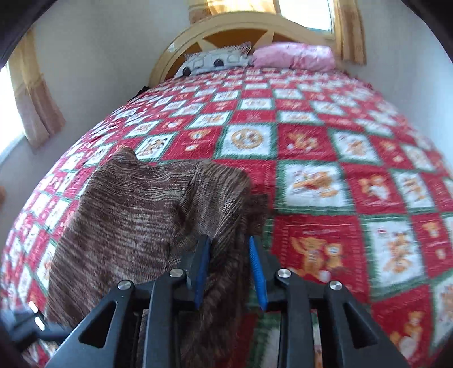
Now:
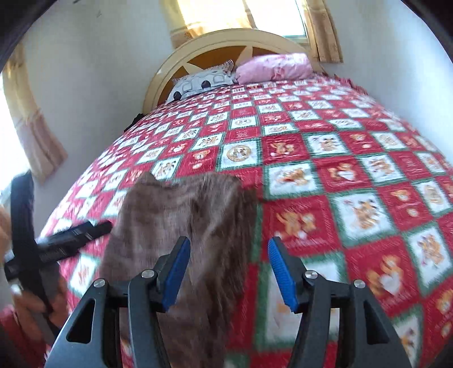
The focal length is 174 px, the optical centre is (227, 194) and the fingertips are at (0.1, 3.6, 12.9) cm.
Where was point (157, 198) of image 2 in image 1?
[129, 186]
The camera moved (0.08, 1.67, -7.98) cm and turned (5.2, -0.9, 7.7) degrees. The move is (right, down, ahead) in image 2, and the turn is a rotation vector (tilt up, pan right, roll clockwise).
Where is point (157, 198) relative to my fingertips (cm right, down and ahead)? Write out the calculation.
Same point in image 1: (129, 186)
Lens distortion: too large to triangulate
Estimated depth ≈ 25.4 cm
Right of the camera ≈ -10.9 cm
Down from the camera ≈ 0.6 cm
Offset = (right, down, depth) − fingertips = (-10.9, 0.6, 25.4) − (0.1, 3.6, 12.9) = (-11.0, -3.0, 12.5) cm
If I closed now, would that point be between the fingertips? no
